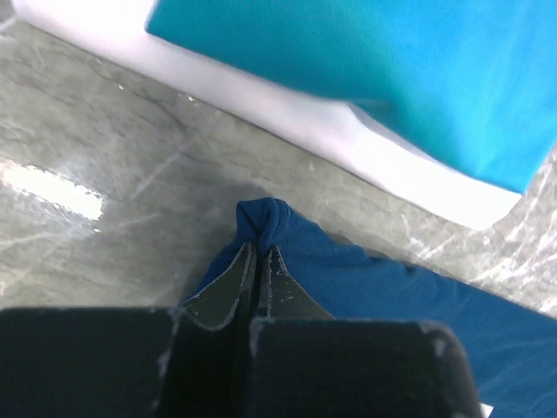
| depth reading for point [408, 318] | 0.24 meters |
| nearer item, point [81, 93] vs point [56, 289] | point [81, 93] |
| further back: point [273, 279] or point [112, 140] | point [112, 140] |
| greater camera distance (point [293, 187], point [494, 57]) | point [293, 187] |
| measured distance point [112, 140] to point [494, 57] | 0.17 meters |
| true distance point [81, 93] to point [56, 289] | 0.09 meters |
